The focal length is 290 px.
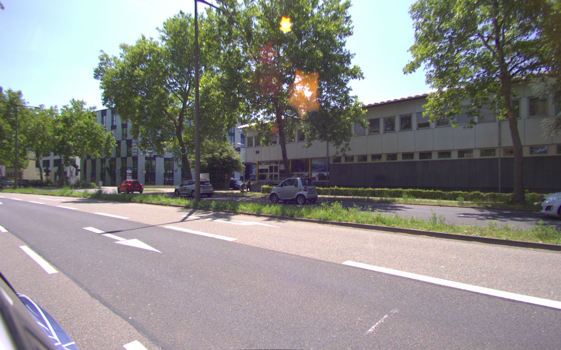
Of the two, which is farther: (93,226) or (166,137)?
(166,137)

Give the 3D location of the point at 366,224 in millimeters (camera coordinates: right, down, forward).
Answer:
(2703, 1453, 8686)

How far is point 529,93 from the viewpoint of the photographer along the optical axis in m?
20.8

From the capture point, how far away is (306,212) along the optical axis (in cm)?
1095

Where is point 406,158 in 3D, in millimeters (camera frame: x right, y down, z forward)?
(13299, -1552, 29742)

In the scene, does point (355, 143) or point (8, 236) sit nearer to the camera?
point (8, 236)

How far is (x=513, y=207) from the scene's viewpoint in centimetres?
1317

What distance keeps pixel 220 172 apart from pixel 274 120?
22.5 metres

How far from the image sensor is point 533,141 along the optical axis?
67.5ft

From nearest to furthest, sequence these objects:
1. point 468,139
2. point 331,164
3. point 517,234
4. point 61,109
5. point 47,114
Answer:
point 517,234 → point 468,139 → point 331,164 → point 47,114 → point 61,109

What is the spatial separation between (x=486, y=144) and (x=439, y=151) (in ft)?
11.3

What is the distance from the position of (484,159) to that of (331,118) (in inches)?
516

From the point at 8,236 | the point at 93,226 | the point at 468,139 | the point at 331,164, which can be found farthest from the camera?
the point at 331,164

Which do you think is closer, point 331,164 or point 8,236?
point 8,236

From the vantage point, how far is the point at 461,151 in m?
25.3

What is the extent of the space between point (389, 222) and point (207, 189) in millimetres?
17081

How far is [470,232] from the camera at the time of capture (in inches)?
281

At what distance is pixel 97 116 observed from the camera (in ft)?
200

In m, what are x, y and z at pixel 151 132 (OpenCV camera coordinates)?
(-14.55, -4.72, 33.96)

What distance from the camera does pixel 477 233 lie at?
6.92 m

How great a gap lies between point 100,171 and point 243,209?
70741mm

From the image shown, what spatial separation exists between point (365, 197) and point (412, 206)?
4470 mm

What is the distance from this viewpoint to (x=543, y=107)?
2062cm
